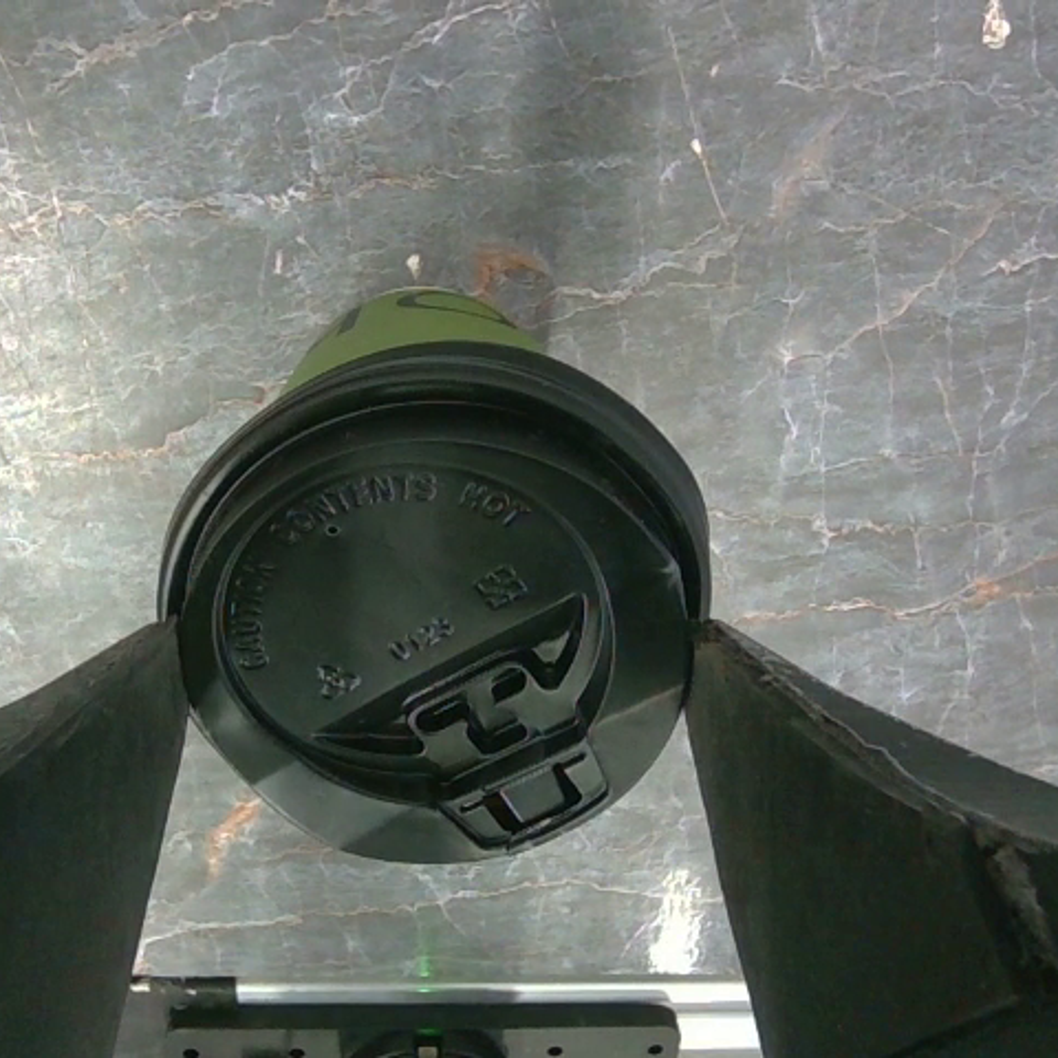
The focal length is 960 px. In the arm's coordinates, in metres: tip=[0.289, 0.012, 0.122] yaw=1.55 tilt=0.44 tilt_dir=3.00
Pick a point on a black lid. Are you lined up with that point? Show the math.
Black lid: pixel (437, 574)
Going straight down, the gripper lands at: (432, 639)
Error right in the picture ≈ 0.000 m
Error up in the picture ≈ 0.014 m
Picture right, in the arm's axes = (cos(yaw), sin(yaw)) = (cos(1.55), sin(1.55)) = (0.021, 1.000)
Picture up, in the arm's axes = (-sin(yaw), cos(yaw)) = (-1.000, 0.021)
Move = error right * picture right + error up * picture up = 0.000 * (0.021, 1.000) + 0.014 * (-1.000, 0.021) = (-0.014, 0.000) m
Goal = tip + move = (0.289, 0.012) + (-0.014, 0.000) = (0.275, 0.012) m
Distance to move = sqrt((-0.014)^2 + 0.000^2) = 0.014 m
Lined up (within 0.02 m)? 0.014 < 0.02, so yes
